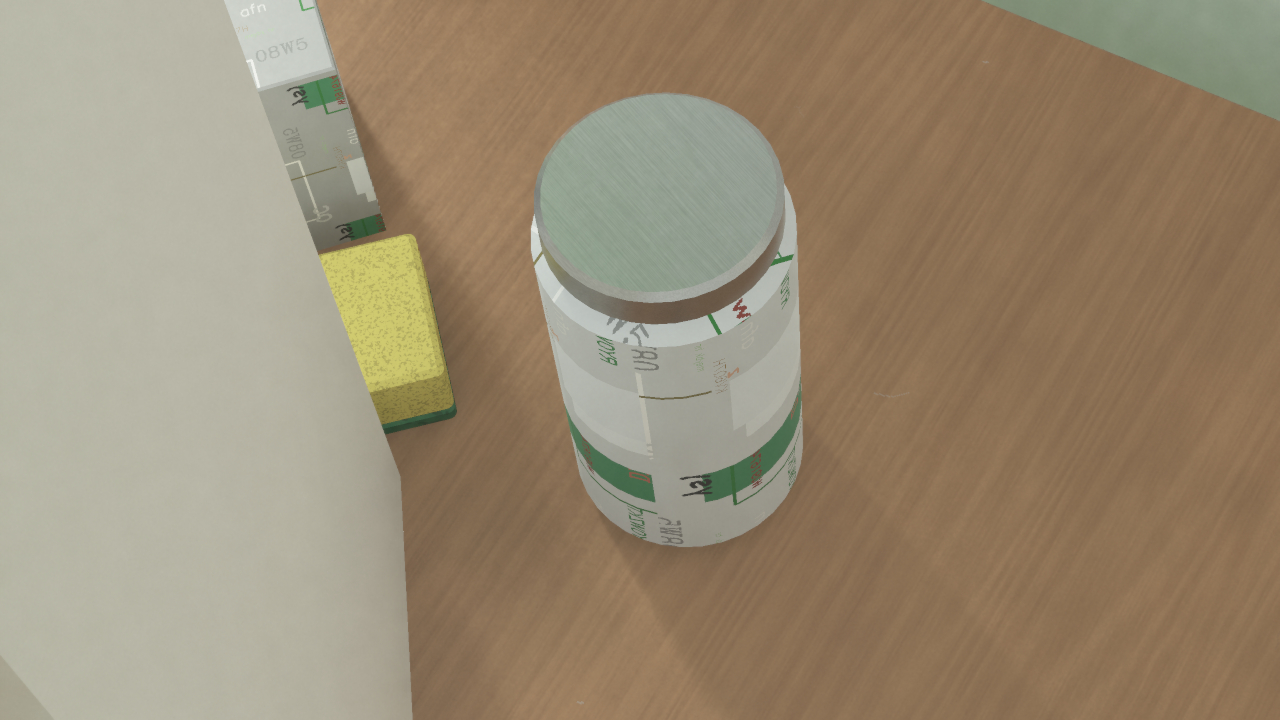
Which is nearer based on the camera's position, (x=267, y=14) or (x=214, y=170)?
(x=214, y=170)

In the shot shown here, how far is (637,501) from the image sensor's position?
0.689m

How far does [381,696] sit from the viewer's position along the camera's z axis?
0.638 metres

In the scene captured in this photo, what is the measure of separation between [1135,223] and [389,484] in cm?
26.4

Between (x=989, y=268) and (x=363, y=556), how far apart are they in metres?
0.245

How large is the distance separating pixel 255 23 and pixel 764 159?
0.196 meters

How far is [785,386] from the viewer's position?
0.659 metres

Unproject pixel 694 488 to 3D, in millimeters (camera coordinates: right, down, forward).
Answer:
(16, 38, 675)

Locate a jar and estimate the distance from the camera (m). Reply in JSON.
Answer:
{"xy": [673, 315], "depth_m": 0.594}

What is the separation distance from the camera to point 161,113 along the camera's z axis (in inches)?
17.45

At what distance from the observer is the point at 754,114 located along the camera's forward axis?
79.7cm

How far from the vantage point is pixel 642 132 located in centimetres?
61.2

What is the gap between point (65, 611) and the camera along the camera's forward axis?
0.335 meters

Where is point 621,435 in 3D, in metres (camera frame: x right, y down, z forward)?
(-0.005, 0.022, 0.653)

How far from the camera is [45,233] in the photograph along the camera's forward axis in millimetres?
350

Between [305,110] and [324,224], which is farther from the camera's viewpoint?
[324,224]

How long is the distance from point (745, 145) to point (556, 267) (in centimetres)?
6.0

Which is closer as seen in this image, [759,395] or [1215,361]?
[759,395]
